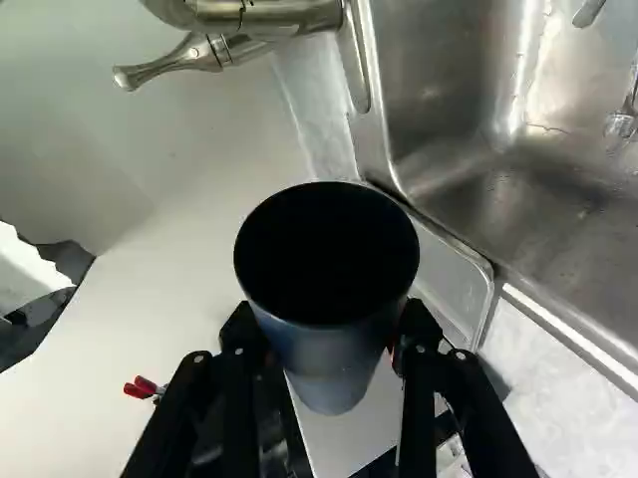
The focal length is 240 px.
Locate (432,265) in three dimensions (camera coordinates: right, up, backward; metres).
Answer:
(0.178, -0.030, -0.407)

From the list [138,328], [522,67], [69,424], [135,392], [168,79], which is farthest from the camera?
[69,424]

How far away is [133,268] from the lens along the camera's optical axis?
47.1 centimetres

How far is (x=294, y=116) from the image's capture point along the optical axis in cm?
41.2

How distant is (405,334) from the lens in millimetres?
126

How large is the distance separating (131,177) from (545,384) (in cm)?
66.8

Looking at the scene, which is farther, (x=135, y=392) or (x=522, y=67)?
(x=135, y=392)

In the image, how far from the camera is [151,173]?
397mm

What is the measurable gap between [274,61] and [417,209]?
314 mm

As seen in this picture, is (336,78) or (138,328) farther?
(138,328)

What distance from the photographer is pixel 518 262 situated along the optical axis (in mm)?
262

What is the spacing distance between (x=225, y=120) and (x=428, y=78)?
1.034ft

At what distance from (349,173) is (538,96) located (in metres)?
0.308

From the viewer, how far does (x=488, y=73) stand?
0.331 meters

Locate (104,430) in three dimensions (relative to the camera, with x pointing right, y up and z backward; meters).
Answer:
(-0.671, -0.550, -0.685)

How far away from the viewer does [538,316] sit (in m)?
0.247

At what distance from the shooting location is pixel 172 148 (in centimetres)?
39.0

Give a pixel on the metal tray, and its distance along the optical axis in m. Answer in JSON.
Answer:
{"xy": [454, 284], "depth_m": 0.371}

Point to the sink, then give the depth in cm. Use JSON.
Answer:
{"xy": [558, 169], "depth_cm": 31.5}

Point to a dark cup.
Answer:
(329, 373)
